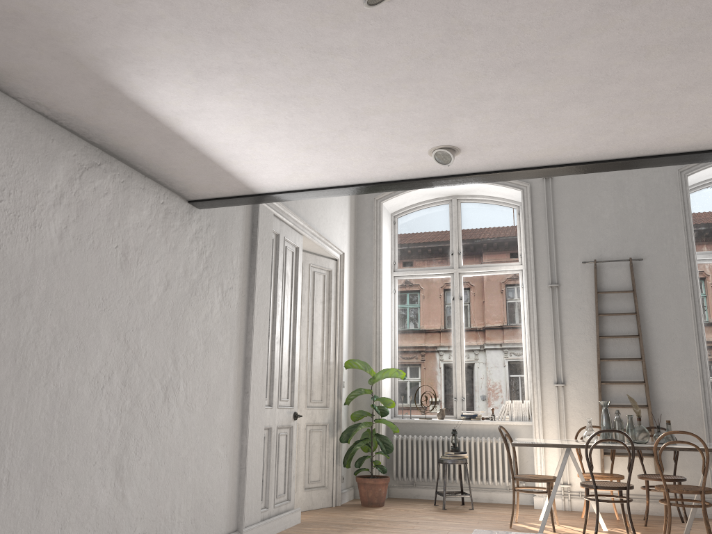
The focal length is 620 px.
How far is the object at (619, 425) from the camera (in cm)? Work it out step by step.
Opposite edges: (616, 409), (622, 441)
Physical size ≈ 30.3 cm
Apparent size = √((622 − 616)² + (441 − 409)²) = 33 px
Depth = focal length × physical size / apparent size = 620 × 30.3 / 33 = 569.3 cm
